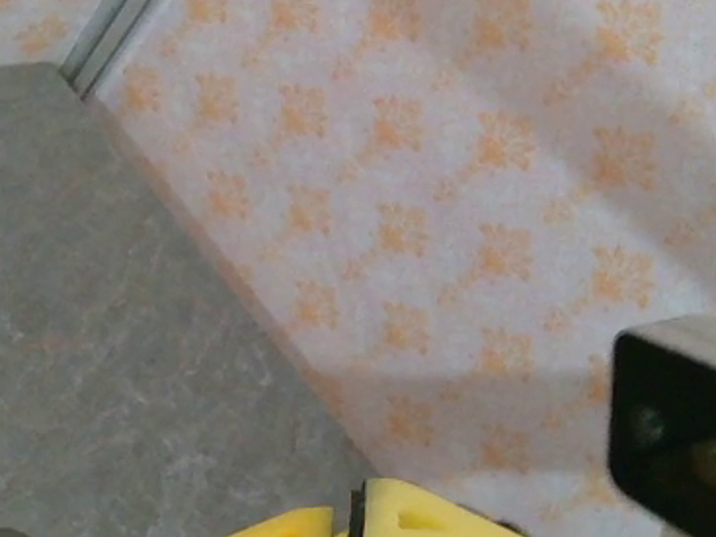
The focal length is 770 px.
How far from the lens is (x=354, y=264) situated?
28.51 inches

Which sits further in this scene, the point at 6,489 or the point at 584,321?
the point at 584,321

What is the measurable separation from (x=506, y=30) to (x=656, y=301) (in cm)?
24.5

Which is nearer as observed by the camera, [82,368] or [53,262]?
[82,368]

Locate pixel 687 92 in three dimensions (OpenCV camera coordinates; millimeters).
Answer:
(240, -128, 559)

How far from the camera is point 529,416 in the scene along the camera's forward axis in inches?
27.15

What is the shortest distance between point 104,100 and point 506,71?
42.9cm

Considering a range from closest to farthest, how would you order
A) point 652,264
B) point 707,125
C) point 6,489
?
point 6,489, point 707,125, point 652,264

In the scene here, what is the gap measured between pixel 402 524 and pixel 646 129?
1.818 ft

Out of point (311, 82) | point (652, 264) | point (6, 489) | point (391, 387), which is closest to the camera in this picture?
point (6, 489)

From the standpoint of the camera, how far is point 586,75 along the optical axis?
58.5 cm

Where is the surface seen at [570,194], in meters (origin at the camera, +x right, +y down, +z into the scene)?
(0.170, -0.060, 0.618)

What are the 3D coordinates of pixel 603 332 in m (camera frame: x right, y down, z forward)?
(0.202, 0.053, 0.639)

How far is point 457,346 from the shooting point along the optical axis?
0.70m

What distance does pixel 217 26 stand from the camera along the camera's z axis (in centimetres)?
71.2

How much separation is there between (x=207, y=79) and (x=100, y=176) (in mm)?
139

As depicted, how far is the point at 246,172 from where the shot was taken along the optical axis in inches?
29.38

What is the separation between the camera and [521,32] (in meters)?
0.60

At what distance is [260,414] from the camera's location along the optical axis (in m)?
0.67

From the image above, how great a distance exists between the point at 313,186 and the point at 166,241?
0.15 metres

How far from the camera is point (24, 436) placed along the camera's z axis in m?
0.51

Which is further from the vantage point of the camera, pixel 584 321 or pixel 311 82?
pixel 311 82

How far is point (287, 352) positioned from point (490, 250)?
24.6 centimetres
